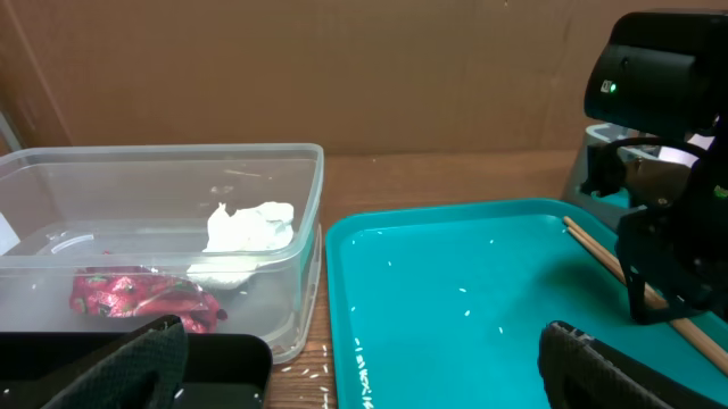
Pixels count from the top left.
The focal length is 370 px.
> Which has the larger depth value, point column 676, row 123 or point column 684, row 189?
point column 684, row 189
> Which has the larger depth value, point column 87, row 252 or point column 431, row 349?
point column 87, row 252
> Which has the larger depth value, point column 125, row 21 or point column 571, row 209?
point column 125, row 21
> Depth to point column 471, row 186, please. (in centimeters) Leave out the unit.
51.5
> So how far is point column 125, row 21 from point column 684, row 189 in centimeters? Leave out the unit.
66.7
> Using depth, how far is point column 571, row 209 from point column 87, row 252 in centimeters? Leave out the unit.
53.7
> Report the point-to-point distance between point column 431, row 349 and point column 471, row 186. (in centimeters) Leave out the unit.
28.8
